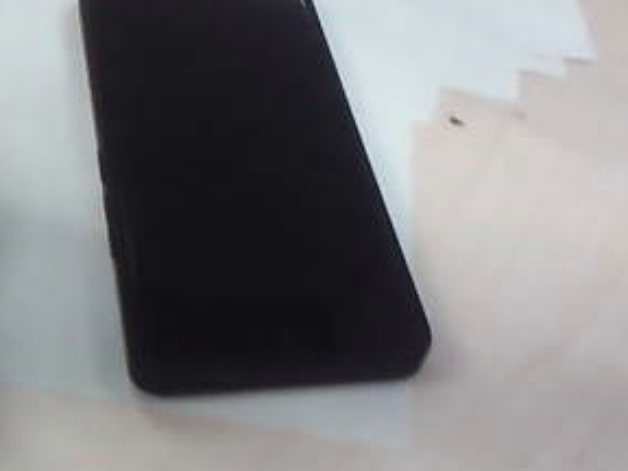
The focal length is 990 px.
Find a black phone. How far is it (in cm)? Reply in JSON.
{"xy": [260, 264], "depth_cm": 26.5}
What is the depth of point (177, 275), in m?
0.259
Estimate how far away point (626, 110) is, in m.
0.345
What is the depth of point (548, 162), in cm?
32.3
